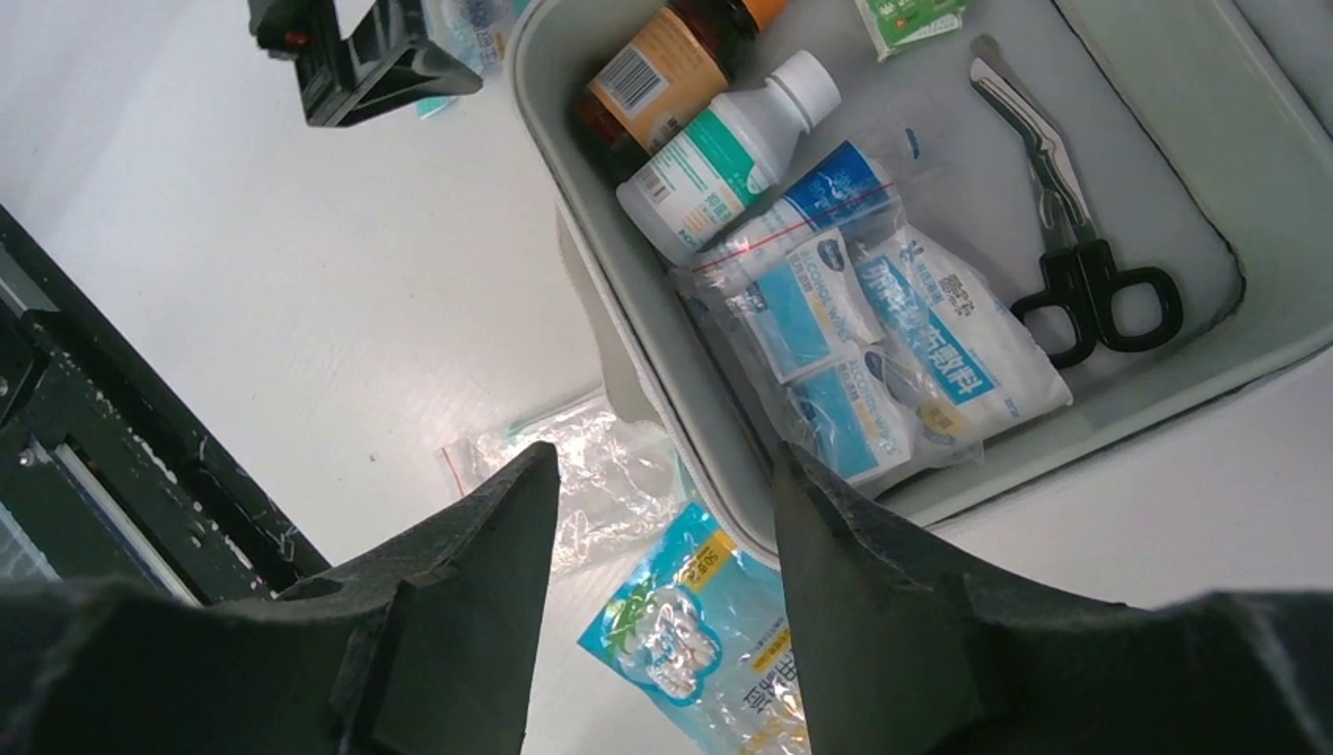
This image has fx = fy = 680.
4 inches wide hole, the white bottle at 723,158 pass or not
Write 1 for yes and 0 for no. 1
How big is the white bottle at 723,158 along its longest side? Around 3.9 inches
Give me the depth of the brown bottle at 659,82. Around 11.3 inches
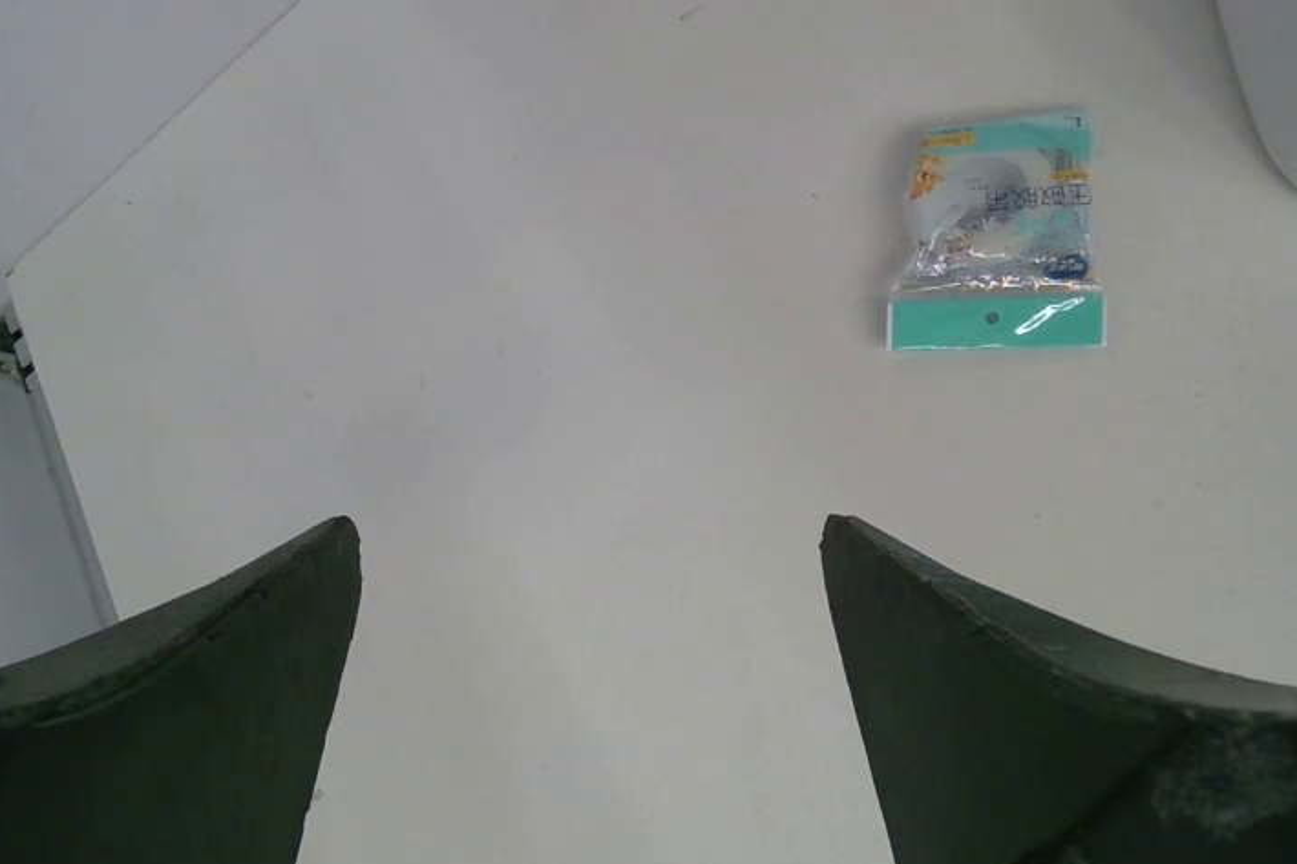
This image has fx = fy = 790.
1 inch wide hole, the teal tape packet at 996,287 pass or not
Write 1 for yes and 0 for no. 0
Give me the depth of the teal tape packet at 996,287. Around 11.9 inches
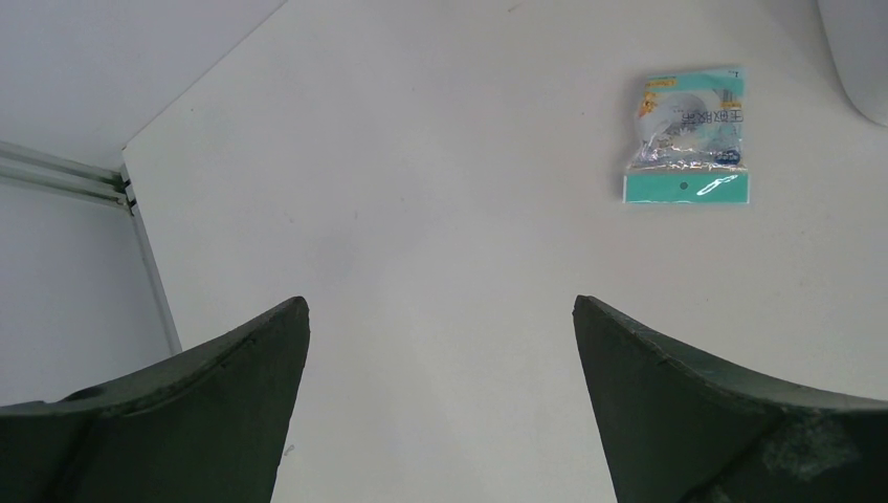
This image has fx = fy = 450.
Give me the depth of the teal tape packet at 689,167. Around 11.9 inches
